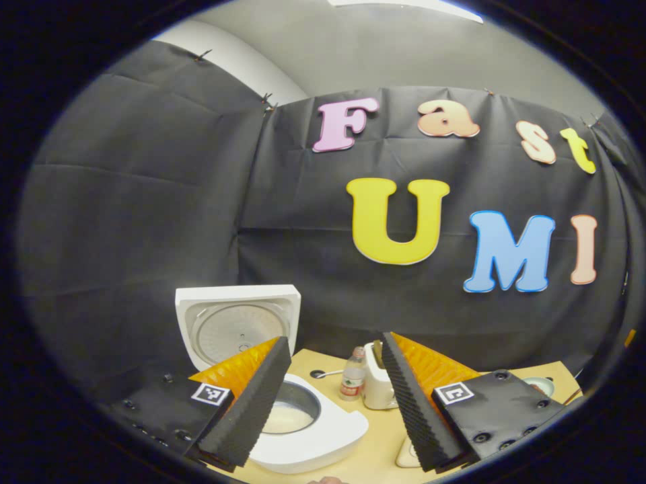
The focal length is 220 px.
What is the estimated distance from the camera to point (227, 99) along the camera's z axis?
762 millimetres

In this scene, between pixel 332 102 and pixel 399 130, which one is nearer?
pixel 399 130

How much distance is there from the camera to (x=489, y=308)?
554 millimetres

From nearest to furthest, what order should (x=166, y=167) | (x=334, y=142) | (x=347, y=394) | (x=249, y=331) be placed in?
(x=249, y=331), (x=347, y=394), (x=166, y=167), (x=334, y=142)

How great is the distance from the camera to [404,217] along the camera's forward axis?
69.2 centimetres

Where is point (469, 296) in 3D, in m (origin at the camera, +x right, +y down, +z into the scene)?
(0.503, 0.215, 0.595)

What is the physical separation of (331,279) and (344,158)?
1.756ft

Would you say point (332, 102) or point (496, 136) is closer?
point (496, 136)

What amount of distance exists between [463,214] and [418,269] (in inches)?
10.69

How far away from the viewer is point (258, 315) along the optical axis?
1.306ft

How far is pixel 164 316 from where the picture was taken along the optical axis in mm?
612

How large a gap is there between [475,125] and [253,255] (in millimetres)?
1136

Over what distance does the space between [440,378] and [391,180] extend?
73.3 cm

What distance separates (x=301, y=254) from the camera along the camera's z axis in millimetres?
823

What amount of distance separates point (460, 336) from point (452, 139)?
83.9 centimetres

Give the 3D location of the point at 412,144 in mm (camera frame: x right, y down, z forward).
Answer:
(330, -418, 679)

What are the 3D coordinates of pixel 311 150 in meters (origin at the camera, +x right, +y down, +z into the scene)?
(-0.055, -0.448, 0.846)

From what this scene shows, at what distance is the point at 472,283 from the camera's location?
59.0cm

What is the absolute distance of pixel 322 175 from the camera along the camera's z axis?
81.0 cm

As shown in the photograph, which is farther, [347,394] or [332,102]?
[332,102]

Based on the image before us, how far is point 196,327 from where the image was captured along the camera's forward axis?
1.046 feet

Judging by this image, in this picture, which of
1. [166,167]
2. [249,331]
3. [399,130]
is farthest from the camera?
[399,130]

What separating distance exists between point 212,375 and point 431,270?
0.71m
